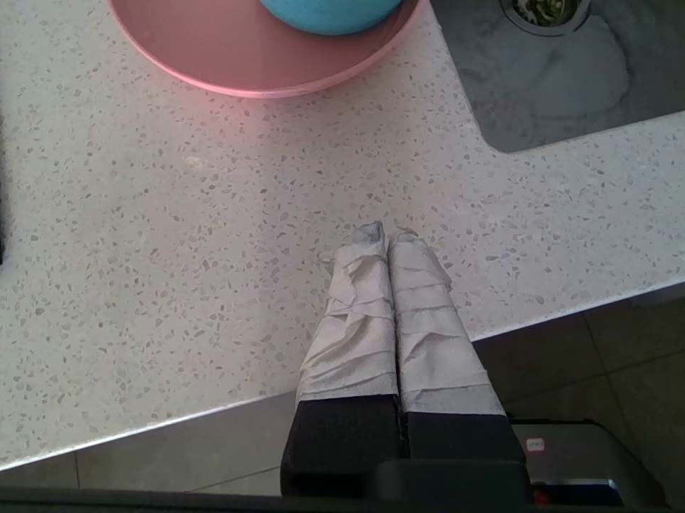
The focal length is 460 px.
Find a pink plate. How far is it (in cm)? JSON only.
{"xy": [216, 41], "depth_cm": 29.7}
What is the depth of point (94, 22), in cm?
31.0
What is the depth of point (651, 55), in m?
0.293
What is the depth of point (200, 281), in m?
0.260
